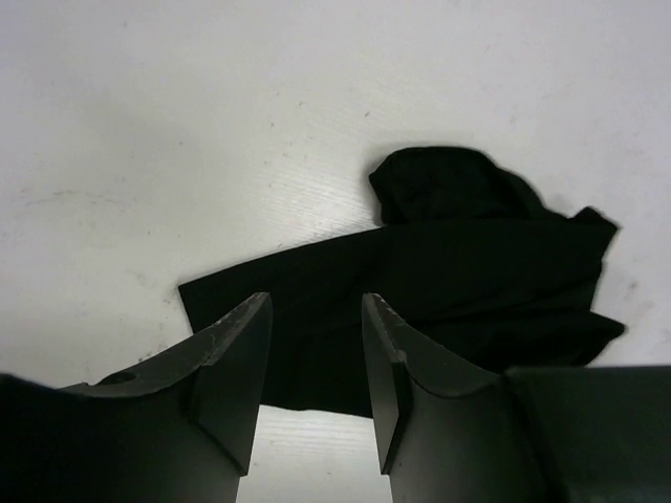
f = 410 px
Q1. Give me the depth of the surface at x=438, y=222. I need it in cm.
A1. ~32.8 cm

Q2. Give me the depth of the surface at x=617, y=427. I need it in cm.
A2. ~3.1 cm

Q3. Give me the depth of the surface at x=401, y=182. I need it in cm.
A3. ~32.5 cm

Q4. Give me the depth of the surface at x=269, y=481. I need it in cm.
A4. ~29.9 cm

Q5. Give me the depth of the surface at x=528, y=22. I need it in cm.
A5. ~38.2 cm

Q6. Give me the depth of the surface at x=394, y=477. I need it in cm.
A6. ~9.0 cm

